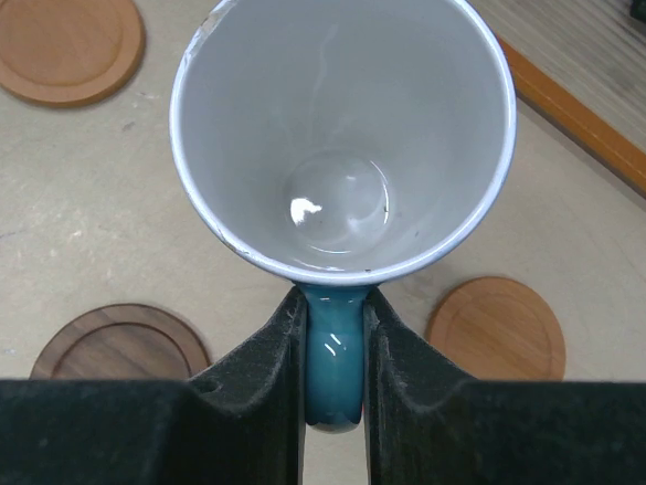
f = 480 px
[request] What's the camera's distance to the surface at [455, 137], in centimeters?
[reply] The surface at [455, 137] sits about 13 cm away.
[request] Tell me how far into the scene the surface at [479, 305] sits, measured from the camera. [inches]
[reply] That's 11 in.
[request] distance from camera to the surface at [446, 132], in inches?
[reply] 5 in, roughly.
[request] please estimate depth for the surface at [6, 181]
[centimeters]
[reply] It's about 27 cm away.
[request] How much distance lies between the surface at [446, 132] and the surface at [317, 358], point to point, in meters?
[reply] Just about 0.07 m.
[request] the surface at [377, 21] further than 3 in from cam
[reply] Yep
